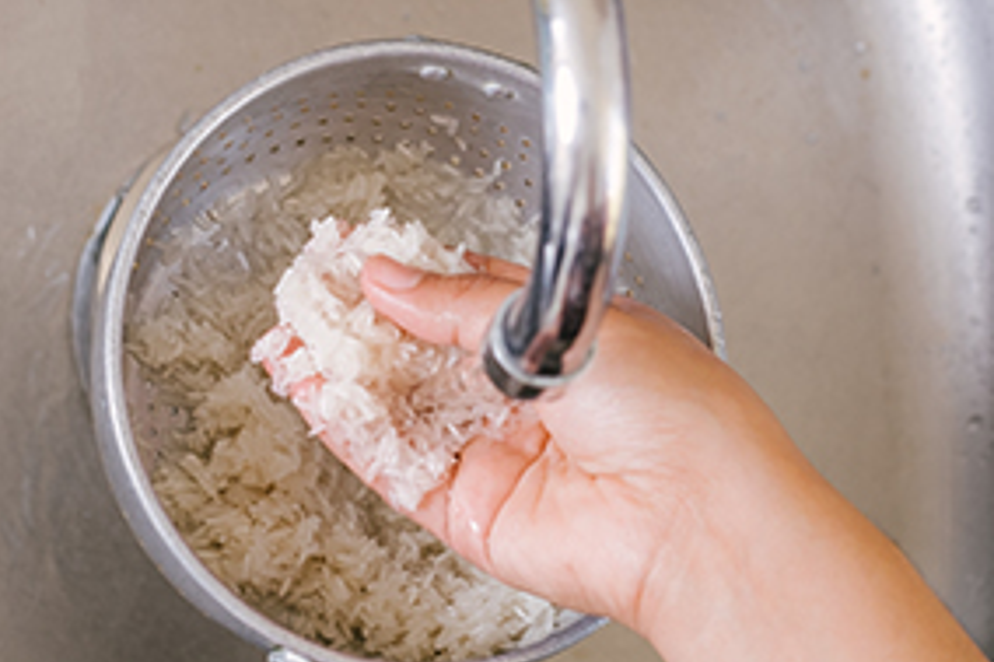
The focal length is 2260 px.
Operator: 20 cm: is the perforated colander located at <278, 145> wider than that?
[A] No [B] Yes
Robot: [A]
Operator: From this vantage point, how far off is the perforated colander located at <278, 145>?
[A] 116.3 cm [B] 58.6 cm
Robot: [B]
